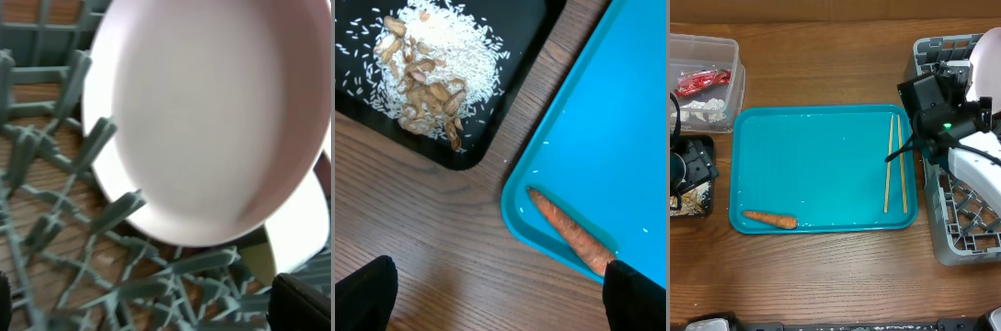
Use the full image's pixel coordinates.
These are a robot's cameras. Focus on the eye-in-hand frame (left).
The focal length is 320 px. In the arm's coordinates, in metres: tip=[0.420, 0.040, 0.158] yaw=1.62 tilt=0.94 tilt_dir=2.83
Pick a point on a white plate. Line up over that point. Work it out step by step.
White plate: at (221, 116)
Going straight down, the gripper lands at: (47, 304)
Error right in the image ≈ 0.071 m
Error up in the image ≈ 0.105 m
Image right, in the arm's axes = (cos(yaw), sin(yaw)) = (cos(1.62), sin(1.62)) = (-0.049, 0.999)
Image up, in the arm's axes = (-sin(yaw), cos(yaw)) = (-0.999, -0.049)
Move = error right * image right + error up * image up = 0.071 * (-0.049, 0.999) + 0.105 * (-0.999, -0.049) = (-0.108, 0.066) m
New position = tip + move = (0.420, 0.040) + (-0.108, 0.066) = (0.312, 0.106) m
Length of the move = sqrt((-0.108)^2 + 0.066^2) = 0.127 m
Already lined up (within 0.02 m)? 0.127 >= 0.02, so no
